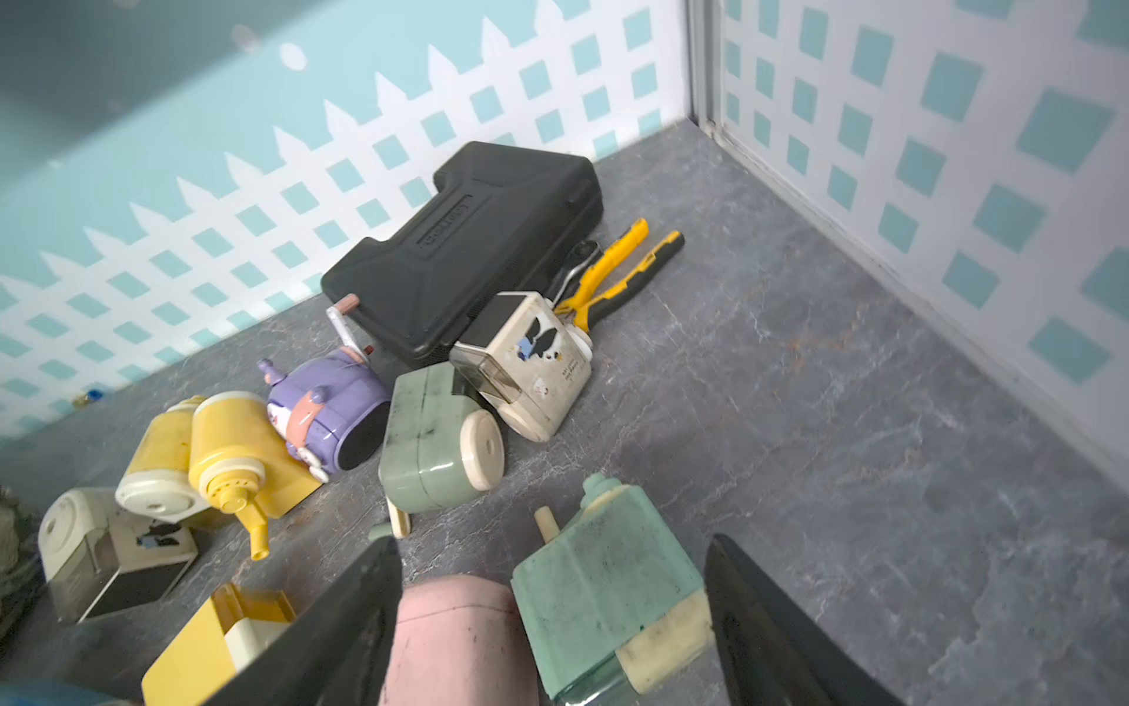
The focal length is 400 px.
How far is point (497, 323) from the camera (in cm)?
24.3
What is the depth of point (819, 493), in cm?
21.7
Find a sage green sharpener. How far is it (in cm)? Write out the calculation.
Location: (609, 589)
Opposite edges: (530, 643), (678, 543)
Size in pixels = √((678 − 530)² + (643 − 543)²) = 179 px
Actual size ≈ 7.7 cm
Depth = focal length × actual size / size in pixels = 400 × 7.7 / 179 = 17.2 cm
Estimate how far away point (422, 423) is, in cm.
25.6
